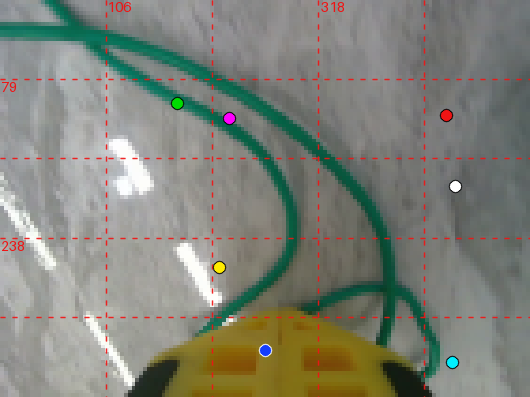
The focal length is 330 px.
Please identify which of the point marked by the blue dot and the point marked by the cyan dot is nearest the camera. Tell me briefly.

The point marked by the blue dot is nearer.

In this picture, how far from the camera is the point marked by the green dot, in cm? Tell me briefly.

Around 7.9 cm.

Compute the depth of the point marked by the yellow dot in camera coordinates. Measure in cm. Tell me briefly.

Looks like 9.3 cm.

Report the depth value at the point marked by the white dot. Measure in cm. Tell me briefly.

The point marked by the white dot sits about 8.0 cm away.

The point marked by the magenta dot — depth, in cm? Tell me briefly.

About 8.0 cm.

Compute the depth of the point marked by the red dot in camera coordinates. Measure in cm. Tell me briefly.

That's 7.5 cm.

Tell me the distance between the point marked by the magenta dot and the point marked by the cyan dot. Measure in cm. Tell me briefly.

roughly 9.5 cm

